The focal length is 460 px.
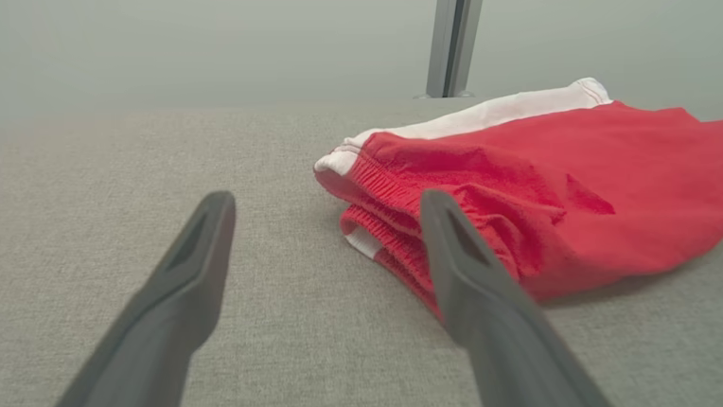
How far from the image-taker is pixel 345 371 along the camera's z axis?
19.4 cm

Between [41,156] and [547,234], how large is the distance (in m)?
0.35

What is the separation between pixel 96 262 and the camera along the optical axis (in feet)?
0.78

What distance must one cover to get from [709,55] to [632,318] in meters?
0.79

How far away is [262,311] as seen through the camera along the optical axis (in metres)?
0.21

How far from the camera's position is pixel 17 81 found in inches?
26.54

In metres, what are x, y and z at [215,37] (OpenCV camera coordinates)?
(-0.220, -0.251, 0.672)

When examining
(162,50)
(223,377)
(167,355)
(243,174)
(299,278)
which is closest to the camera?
(167,355)

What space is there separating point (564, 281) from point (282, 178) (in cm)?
17.9

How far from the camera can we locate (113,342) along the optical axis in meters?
0.07

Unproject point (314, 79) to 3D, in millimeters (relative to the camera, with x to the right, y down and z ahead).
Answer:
(-74, -199, 729)

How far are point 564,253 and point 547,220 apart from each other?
15mm

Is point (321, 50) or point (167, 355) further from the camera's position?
point (321, 50)

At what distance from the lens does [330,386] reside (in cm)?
18.9

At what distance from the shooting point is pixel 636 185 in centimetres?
28.3

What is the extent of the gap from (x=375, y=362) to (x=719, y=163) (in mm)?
236

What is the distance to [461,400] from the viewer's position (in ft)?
0.61

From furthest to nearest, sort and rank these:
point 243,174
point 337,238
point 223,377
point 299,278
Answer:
point 243,174 > point 337,238 > point 299,278 > point 223,377

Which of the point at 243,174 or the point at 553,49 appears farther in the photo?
the point at 553,49

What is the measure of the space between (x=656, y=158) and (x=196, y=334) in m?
0.32

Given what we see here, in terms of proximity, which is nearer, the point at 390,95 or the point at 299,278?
the point at 299,278

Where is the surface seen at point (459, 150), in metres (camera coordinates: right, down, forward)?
(0.049, -0.027, 0.231)

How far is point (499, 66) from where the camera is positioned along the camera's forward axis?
762 mm
